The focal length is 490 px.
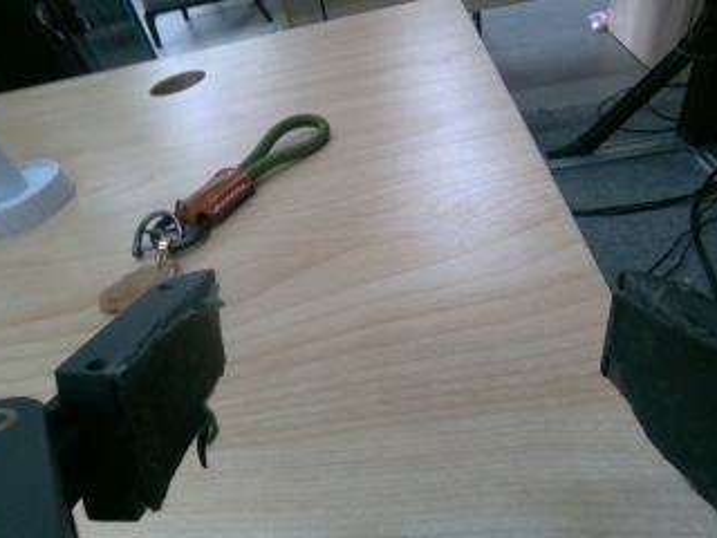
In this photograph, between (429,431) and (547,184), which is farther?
(547,184)

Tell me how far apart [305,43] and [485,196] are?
0.948 feet

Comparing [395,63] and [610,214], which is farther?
[610,214]

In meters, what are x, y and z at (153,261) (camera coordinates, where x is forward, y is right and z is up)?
(0.230, -0.096, 0.004)

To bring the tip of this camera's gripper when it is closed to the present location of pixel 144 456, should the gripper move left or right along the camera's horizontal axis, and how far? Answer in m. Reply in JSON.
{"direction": "left", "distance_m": 0.041}

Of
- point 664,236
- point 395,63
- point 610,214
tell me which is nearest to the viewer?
point 395,63

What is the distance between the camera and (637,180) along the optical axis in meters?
1.236

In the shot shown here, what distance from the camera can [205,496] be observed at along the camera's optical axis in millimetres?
139

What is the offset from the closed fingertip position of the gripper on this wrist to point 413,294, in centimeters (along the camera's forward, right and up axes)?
(6.7, 0.8, -0.3)

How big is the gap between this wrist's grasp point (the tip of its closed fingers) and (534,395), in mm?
57

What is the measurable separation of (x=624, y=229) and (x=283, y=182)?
3.594 ft

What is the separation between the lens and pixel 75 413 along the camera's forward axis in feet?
0.207

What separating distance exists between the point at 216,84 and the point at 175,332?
0.370m

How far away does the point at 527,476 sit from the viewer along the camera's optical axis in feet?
0.407

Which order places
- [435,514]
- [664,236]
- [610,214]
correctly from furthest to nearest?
[610,214], [664,236], [435,514]

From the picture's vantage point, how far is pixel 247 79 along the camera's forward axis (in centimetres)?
38.9

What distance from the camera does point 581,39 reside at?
1.875 m

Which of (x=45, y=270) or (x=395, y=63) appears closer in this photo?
(x=45, y=270)

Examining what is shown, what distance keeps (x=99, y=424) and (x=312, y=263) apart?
0.143 metres

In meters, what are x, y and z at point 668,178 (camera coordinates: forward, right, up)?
(1.218, 0.796, 0.233)

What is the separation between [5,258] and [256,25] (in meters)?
3.151

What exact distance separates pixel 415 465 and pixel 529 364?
0.047m

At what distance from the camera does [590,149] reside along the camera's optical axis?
129.9 centimetres

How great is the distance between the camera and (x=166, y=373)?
0.236 ft

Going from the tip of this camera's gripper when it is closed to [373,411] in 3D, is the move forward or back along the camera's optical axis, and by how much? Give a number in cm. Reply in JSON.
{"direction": "forward", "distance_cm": 3.6}

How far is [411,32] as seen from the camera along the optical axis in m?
0.389

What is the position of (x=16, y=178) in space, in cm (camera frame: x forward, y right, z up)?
(29.2, -20.2, 5.4)
